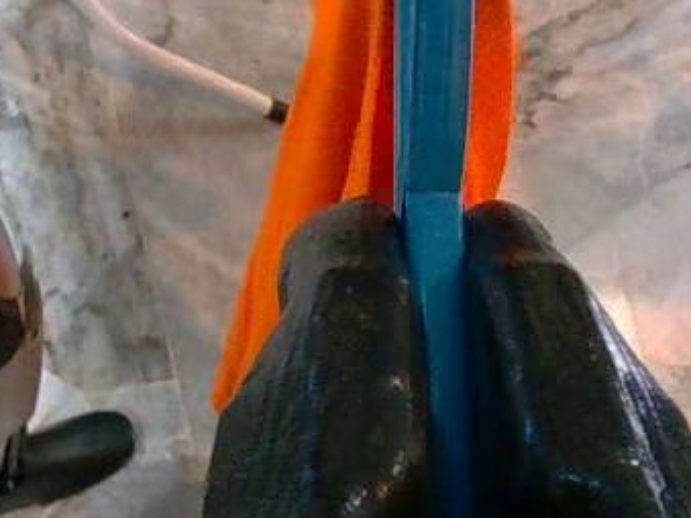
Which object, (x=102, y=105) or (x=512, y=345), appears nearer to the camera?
(x=512, y=345)

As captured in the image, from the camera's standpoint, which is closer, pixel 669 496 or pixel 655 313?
pixel 669 496

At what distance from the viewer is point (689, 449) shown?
0.06 m

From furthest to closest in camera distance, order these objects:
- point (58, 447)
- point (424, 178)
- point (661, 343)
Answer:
point (661, 343), point (58, 447), point (424, 178)

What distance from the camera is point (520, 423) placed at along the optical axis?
0.06m

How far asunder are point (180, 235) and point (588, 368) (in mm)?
849

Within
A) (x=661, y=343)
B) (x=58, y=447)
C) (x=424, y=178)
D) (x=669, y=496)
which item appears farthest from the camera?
(x=661, y=343)

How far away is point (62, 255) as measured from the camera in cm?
86.0

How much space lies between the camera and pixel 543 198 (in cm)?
97.7

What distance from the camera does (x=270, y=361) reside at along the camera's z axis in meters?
0.07

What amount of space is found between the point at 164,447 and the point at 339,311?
2.421ft

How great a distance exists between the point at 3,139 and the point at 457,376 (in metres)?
0.95

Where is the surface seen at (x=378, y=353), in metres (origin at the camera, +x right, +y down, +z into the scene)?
(0.003, 0.007, 0.065)

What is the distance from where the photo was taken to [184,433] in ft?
2.55

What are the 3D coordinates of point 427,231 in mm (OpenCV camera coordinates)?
(8, -3, 83)

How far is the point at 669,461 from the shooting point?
6.1 cm

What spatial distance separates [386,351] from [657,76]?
45.46 inches

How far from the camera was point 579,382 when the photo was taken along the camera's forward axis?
0.06m

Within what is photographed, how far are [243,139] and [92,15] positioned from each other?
0.22 m

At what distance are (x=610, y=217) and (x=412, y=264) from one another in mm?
948

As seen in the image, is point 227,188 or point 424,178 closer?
point 424,178

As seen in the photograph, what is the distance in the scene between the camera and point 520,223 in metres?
0.09

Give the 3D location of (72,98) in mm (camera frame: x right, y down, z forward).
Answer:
(-320, -188, 965)
